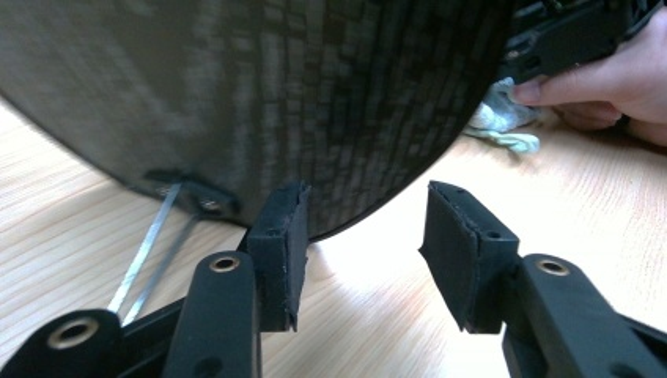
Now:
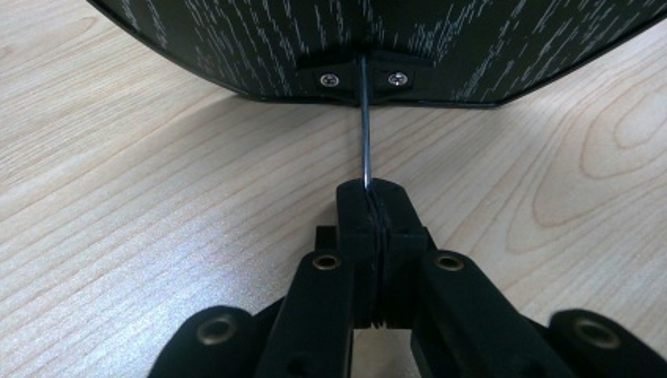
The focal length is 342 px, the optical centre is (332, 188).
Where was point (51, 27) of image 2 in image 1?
out of view
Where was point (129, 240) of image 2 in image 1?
out of view
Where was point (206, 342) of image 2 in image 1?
on the gripper
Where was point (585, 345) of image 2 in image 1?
on the gripper
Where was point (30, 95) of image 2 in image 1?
out of view
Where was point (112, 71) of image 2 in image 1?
out of view
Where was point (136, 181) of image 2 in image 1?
out of view
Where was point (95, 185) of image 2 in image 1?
out of view
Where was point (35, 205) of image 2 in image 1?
out of view
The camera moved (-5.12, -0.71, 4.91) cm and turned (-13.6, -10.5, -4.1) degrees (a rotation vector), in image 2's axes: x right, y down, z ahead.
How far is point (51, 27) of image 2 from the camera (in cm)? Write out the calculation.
Match in image 1: out of view, so can't triangulate
Estimated depth ≈ 17.6 cm
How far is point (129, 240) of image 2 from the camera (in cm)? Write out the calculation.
Match in image 1: out of view, so can't triangulate
Estimated depth ≈ 11.2 cm
